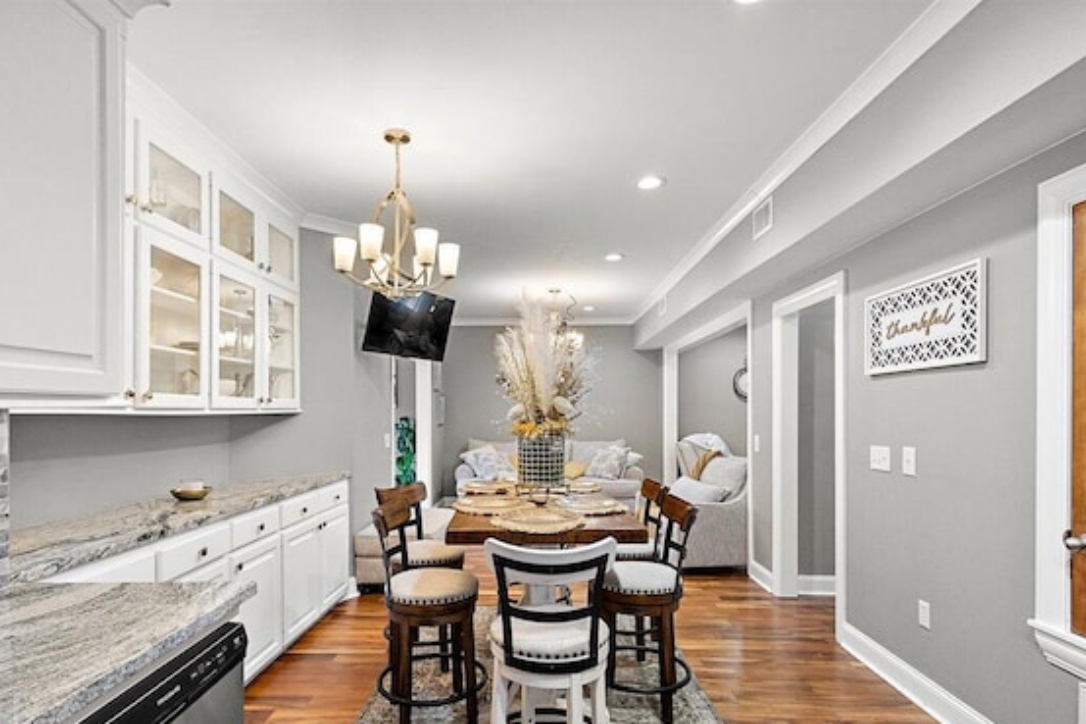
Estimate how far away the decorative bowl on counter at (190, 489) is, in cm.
298.2
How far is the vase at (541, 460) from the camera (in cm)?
313.1
